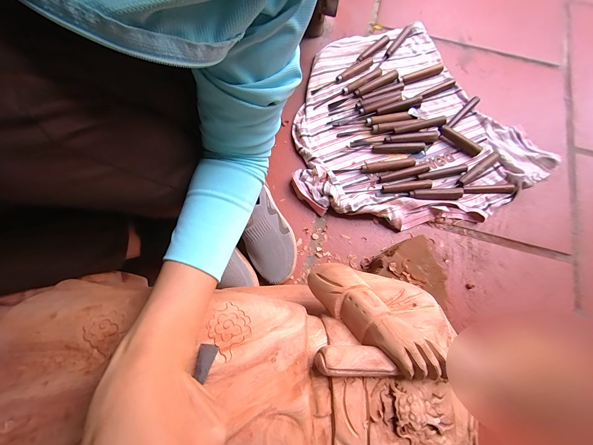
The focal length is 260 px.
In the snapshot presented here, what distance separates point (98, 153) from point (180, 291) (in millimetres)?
107

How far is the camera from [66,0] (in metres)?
0.113

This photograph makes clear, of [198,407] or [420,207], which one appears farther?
[420,207]

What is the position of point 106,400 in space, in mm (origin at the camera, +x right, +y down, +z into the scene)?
(-105, 98, 144)

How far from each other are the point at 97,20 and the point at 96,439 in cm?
20.0

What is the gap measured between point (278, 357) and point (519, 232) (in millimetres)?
606

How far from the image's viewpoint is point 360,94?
644mm

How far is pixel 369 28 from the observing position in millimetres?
754

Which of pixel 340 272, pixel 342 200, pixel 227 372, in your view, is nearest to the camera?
pixel 227 372

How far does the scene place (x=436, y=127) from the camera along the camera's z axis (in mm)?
605

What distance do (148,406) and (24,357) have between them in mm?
182

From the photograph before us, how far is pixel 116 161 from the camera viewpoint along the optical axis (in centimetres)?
18.3

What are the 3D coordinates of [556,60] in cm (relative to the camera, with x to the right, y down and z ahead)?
(88.3, -54.8, 88.6)

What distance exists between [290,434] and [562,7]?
165.6 centimetres

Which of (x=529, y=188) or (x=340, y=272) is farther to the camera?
(x=529, y=188)

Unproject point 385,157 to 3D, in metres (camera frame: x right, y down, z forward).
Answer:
(0.202, -0.147, 0.594)

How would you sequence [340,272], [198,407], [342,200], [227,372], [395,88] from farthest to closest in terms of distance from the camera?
[395,88] > [342,200] > [340,272] > [227,372] > [198,407]

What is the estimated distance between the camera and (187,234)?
8.57 inches

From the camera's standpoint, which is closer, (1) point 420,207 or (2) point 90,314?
(2) point 90,314

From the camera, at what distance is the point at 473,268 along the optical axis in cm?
53.6

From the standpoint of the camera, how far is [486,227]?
1.890 ft

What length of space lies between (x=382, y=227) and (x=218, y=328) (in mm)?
406

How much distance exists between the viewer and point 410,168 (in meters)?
0.580
